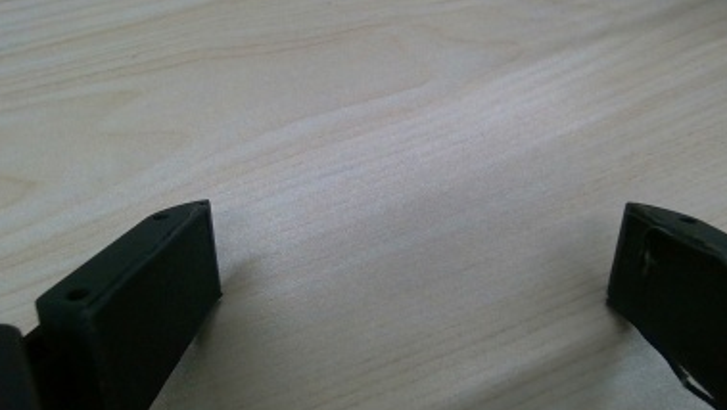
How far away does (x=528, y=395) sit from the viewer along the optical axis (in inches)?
3.54

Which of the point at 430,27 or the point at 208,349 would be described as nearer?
the point at 208,349

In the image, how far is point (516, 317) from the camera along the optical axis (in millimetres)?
97

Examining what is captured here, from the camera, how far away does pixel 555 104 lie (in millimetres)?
123

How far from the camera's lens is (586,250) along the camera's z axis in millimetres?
103

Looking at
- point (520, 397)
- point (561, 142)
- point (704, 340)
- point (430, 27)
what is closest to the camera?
point (704, 340)

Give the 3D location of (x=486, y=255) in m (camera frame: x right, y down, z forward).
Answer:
(0.031, 0.013, 0.104)

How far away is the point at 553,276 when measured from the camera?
101 millimetres

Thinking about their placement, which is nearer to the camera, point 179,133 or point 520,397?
point 520,397

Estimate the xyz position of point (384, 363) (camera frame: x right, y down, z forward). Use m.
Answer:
(0.005, 0.035, 0.094)

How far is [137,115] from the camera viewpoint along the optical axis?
12.5 cm

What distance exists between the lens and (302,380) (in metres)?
0.093

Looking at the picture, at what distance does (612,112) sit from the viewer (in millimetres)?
121

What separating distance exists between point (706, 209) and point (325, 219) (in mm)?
101

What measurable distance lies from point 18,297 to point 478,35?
0.487ft

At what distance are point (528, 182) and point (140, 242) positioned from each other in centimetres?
9.3

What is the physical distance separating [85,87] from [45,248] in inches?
2.09

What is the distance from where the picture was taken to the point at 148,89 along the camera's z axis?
130 millimetres

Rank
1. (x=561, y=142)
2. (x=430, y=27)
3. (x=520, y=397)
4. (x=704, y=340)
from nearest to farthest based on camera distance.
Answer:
(x=704, y=340)
(x=520, y=397)
(x=561, y=142)
(x=430, y=27)

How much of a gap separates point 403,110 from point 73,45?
0.111 meters

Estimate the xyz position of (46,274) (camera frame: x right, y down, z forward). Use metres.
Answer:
(-0.078, 0.017, 0.105)

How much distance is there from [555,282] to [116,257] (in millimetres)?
93

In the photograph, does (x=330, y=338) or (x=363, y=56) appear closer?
(x=330, y=338)
